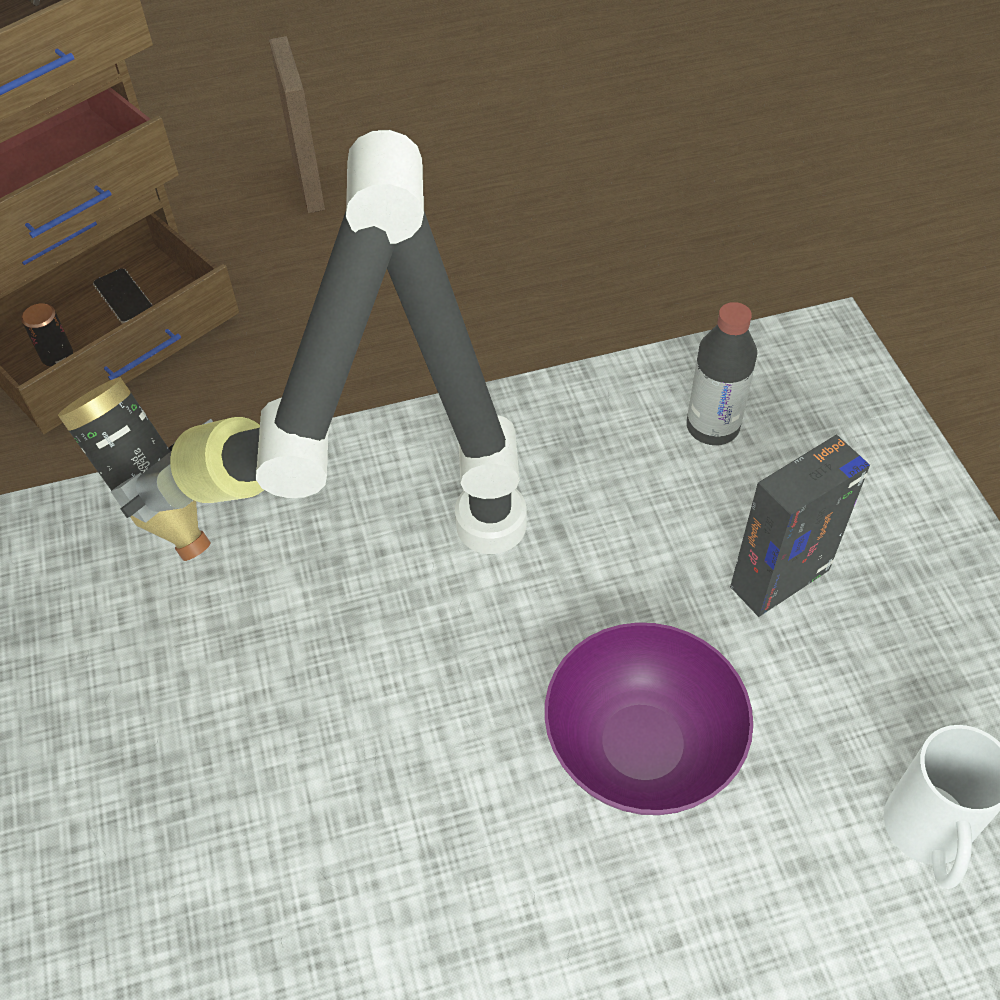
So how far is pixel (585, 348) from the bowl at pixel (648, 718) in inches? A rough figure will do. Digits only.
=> 59
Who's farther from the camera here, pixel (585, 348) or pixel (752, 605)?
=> pixel (585, 348)
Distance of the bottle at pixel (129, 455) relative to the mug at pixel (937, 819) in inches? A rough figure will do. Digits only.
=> 29
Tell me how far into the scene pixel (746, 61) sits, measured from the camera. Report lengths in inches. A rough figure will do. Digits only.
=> 118
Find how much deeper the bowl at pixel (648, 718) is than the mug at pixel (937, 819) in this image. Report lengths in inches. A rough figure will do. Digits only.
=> 5
